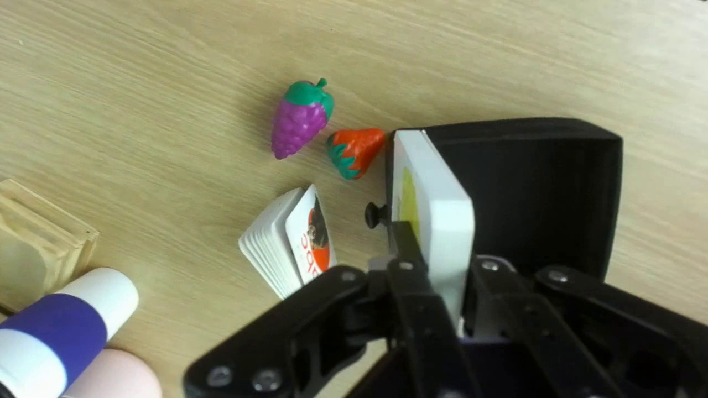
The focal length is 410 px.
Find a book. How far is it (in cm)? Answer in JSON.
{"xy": [437, 182], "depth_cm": 14.8}
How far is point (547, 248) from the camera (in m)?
0.385
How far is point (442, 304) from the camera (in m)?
0.101
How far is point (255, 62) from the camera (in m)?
0.362
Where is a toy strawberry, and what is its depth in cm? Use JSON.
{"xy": [358, 150], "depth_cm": 33.9}
